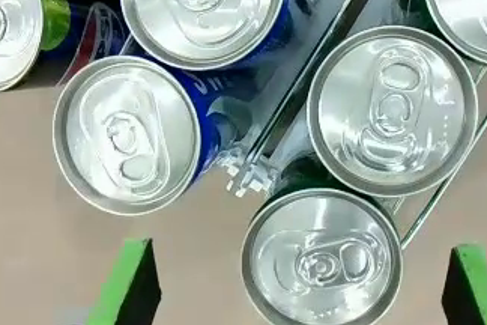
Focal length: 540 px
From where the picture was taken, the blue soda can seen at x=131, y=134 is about 6.5 inches away.
